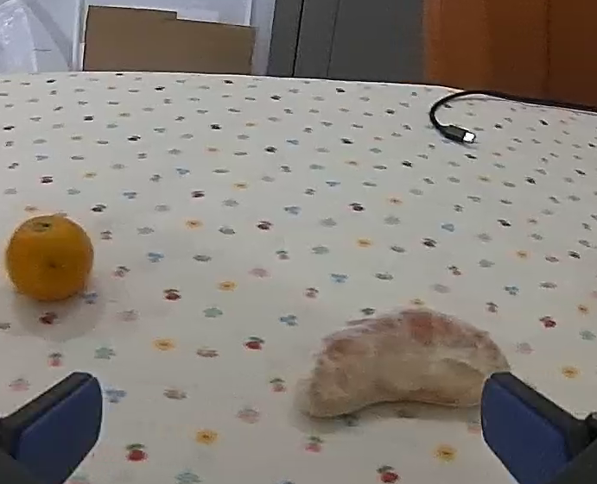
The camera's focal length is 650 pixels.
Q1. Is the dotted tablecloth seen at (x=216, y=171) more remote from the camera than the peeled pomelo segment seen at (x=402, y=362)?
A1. yes

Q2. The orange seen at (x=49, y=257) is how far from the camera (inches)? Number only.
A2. 10.0

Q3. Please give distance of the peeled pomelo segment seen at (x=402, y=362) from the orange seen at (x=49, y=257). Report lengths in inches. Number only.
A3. 5.9

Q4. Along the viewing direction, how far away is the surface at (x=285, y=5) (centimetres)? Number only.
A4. 162.5

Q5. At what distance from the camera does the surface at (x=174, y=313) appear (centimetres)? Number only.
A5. 27.5

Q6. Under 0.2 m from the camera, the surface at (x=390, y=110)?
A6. no

